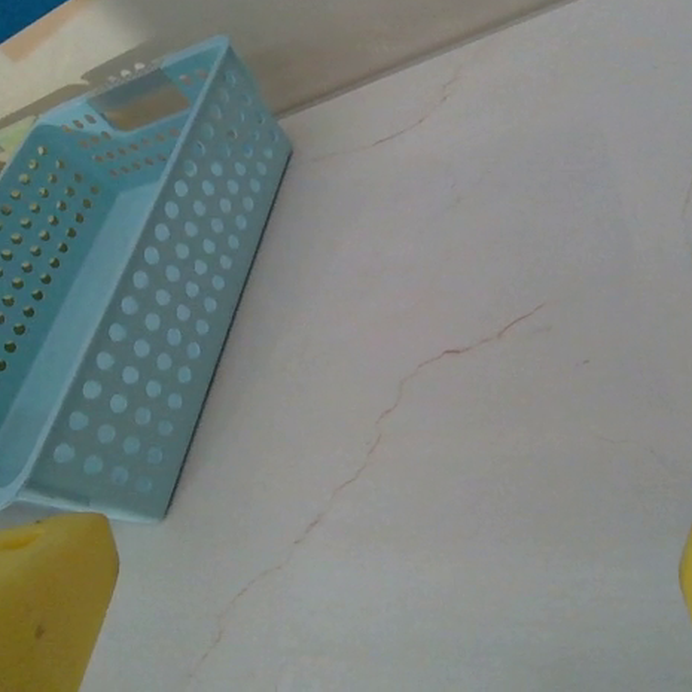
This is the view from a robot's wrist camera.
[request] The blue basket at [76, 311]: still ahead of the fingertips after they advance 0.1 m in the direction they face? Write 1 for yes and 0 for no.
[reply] 1
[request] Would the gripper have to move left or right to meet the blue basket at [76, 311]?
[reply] left
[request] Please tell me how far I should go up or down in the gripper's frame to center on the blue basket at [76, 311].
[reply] 0.109 m down
